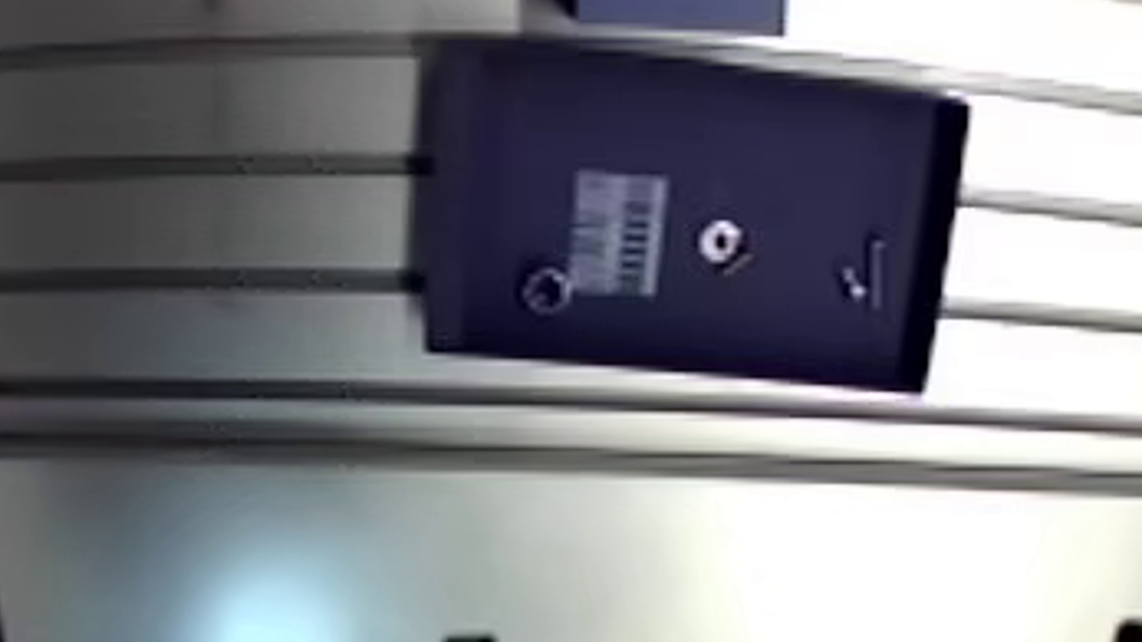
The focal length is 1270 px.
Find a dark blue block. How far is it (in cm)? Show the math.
Position in the image: (620, 159)
Edges: (422, 191), (949, 237)
Size in the image = sqrt((949 - 422)^2 + (237 - 191)^2) = 529 px
True size ≈ 21.5 cm
Depth = focal length * true size / size in the image = 1270 * 21.5 / 529 = 51.6 cm
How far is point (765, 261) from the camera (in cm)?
51.6
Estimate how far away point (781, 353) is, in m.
0.532
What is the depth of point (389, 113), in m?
0.495
